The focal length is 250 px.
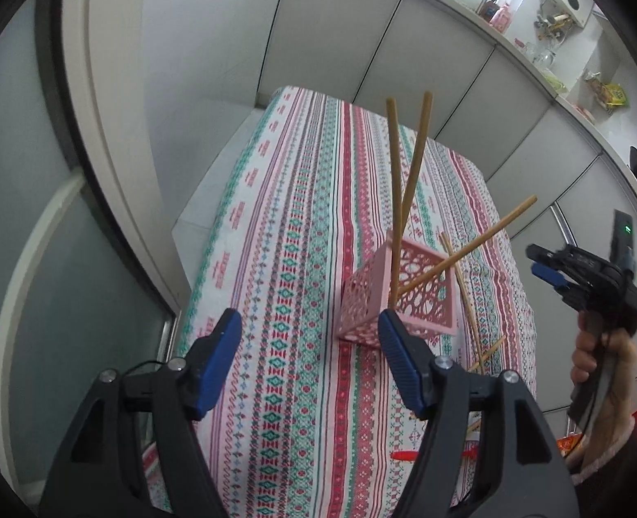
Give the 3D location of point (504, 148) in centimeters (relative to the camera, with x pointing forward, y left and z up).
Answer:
(91.7, -94.3, 54.0)

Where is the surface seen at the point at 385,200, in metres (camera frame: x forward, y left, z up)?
(0.380, -0.105, 0.091)

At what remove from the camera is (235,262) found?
0.810 ft

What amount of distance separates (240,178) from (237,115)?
0.608m

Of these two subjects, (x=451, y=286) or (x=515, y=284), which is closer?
(x=451, y=286)

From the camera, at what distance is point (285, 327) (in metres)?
0.235

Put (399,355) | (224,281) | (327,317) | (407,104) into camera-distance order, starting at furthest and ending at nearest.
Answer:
(407,104) → (327,317) → (224,281) → (399,355)

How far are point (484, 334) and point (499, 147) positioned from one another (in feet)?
3.630

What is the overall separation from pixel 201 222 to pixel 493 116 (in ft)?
4.092

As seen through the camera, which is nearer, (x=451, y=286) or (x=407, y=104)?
(x=451, y=286)

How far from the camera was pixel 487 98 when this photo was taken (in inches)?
28.64

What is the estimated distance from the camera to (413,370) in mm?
73

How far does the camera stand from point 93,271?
0.515ft

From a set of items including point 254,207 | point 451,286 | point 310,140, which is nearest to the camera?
point 451,286

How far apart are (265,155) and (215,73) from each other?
0.331 metres

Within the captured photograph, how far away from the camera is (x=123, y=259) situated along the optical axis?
0.209 meters

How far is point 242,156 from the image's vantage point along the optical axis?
1.106 ft

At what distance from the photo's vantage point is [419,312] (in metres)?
0.228

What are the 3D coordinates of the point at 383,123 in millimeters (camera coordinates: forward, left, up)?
(523, -157, 319)

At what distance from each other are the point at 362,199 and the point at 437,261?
0.182 metres

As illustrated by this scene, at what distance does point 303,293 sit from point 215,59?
536 millimetres

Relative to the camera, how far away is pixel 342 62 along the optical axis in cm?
72.4

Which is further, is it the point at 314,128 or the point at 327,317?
the point at 314,128
